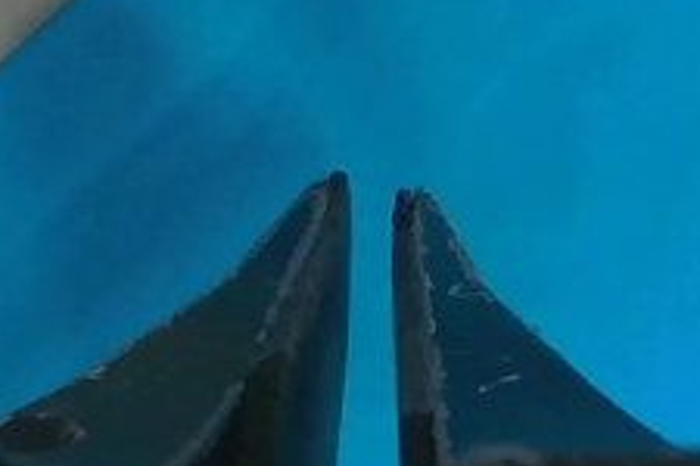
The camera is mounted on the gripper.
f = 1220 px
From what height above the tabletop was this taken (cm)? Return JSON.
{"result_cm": 15.3}
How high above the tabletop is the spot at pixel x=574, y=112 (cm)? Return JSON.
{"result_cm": 0.0}
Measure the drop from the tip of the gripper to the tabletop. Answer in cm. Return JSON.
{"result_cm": 3.5}
